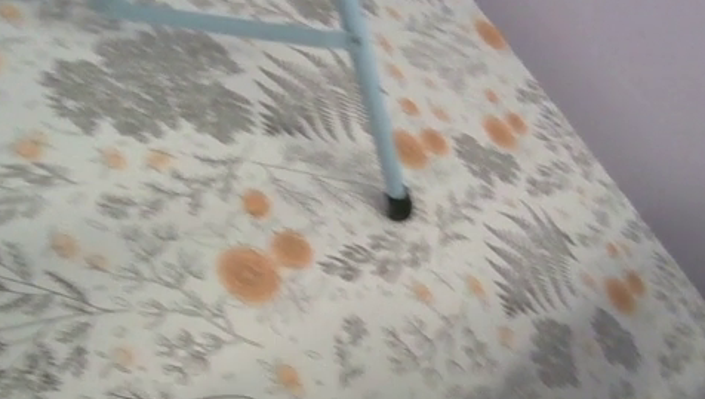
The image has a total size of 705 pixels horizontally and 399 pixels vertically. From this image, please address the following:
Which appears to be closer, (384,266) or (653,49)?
(384,266)

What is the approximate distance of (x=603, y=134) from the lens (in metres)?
0.782

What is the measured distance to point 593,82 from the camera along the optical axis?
0.780 meters

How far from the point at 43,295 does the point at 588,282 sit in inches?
18.27

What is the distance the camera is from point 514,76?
743 millimetres

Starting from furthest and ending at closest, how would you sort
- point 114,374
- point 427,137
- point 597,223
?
point 597,223 → point 427,137 → point 114,374

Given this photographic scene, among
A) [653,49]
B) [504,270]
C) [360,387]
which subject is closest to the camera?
[360,387]

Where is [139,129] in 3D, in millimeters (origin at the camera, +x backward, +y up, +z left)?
(-404, 43, 134)

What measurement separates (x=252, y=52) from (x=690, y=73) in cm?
48.8

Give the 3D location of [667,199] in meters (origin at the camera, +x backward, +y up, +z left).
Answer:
(-0.754, -0.001, -0.365)

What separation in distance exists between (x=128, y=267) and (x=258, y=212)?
0.329 feet

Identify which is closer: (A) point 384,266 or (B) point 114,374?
(B) point 114,374

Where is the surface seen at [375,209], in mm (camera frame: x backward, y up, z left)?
(-483, -8, -17)

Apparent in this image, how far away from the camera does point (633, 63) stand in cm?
74.7

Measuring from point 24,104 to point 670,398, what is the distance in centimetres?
55.4

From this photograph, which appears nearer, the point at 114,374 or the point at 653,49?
the point at 114,374

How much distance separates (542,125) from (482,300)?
295mm

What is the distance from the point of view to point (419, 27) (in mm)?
688

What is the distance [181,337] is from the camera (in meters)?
0.338

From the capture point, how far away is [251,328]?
365 mm

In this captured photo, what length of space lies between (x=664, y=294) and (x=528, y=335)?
24.0 centimetres

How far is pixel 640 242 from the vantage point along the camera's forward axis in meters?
0.687

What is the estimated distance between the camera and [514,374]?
46.3 cm
